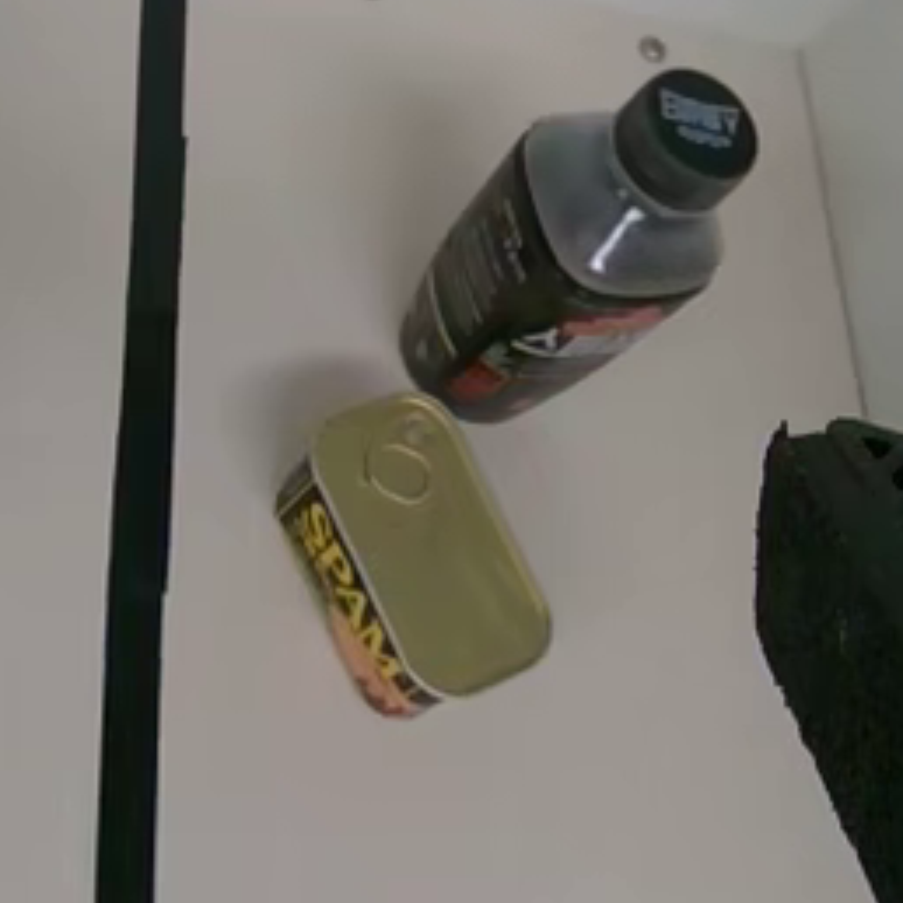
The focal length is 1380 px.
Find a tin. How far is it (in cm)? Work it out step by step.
Location: (446, 554)
Endpoints: (336, 413), (473, 693)
Span in pixels = √((473 − 336)² + (693 − 413)²) = 312 px
Actual span ≈ 9.9 cm
Distance = focal length × actual span ÷ span in pixels = 1380 × 9.9 ÷ 312 = 43.8 cm
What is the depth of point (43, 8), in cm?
53.0
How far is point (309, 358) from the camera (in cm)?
51.1
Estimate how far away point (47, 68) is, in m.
0.52
